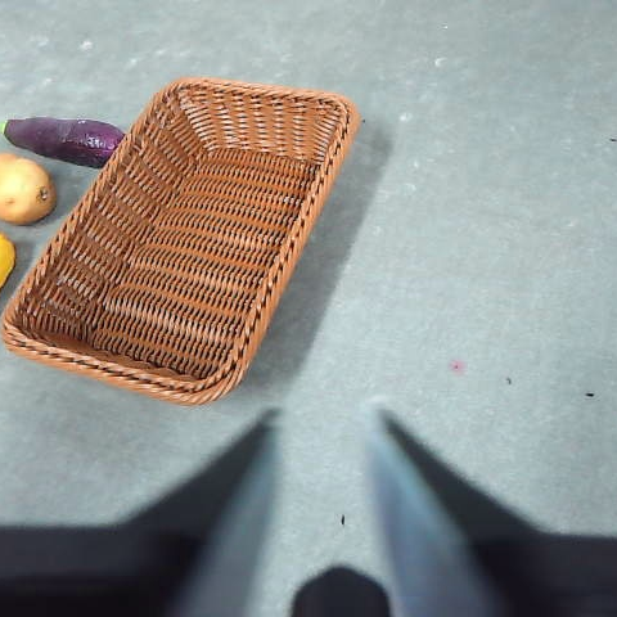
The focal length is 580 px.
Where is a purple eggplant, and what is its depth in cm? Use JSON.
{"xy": [82, 142], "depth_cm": 54.2}
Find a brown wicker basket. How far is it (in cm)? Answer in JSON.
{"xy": [151, 295], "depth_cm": 46.9}
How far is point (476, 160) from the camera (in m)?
0.509
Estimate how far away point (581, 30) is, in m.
0.576
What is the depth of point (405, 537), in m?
0.100
